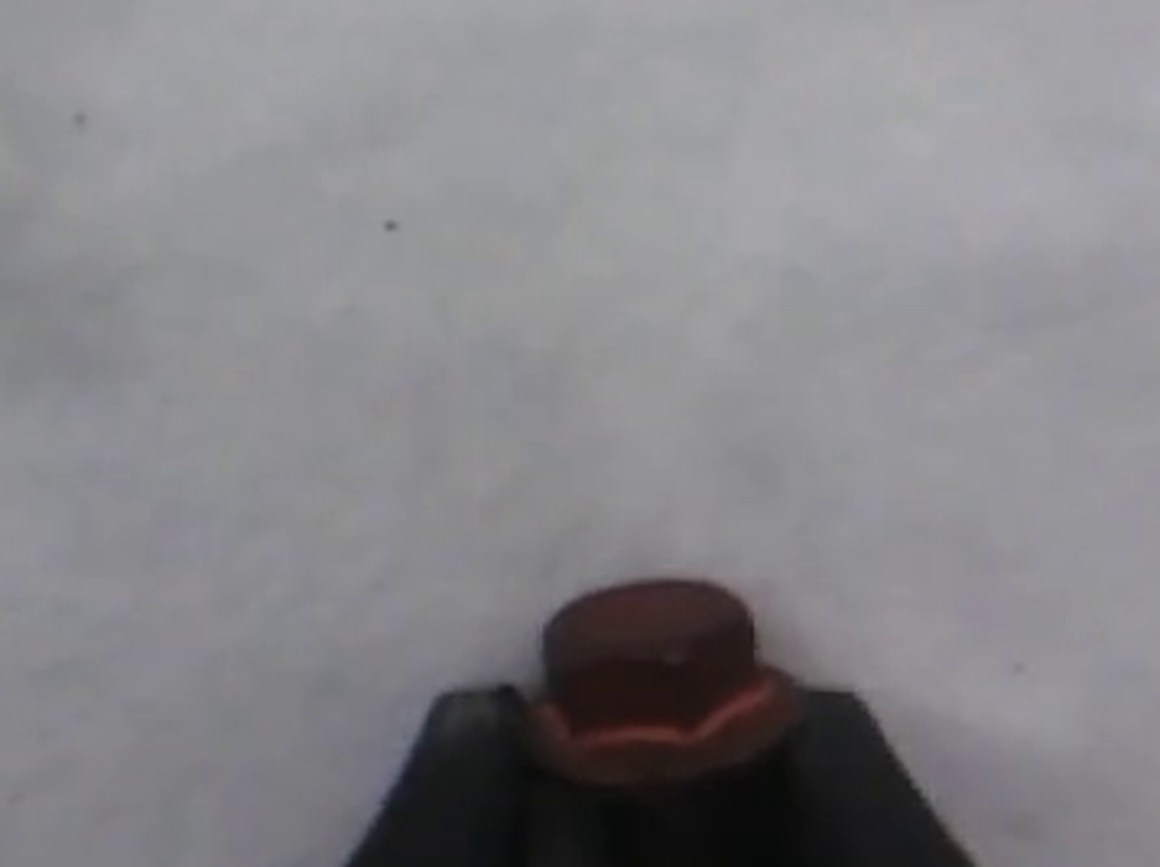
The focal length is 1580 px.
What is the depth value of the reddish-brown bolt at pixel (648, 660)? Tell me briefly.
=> The depth is 10.3cm.
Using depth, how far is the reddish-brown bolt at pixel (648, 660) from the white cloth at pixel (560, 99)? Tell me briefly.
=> Roughly 3.8cm in a straight line.
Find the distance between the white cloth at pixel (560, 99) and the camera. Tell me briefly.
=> 10.8cm.
